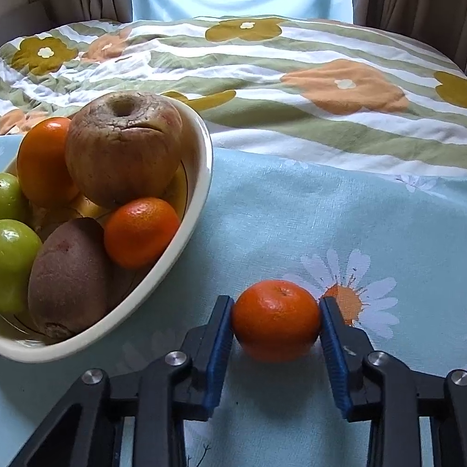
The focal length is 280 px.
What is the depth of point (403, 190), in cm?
17.6
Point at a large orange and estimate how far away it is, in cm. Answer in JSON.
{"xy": [274, 314], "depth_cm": 10.5}
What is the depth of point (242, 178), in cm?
17.9
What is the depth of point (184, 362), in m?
0.075
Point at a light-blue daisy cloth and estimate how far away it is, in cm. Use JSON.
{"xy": [453, 273], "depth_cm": 14.2}
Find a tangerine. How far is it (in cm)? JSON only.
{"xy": [138, 231], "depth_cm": 11.2}
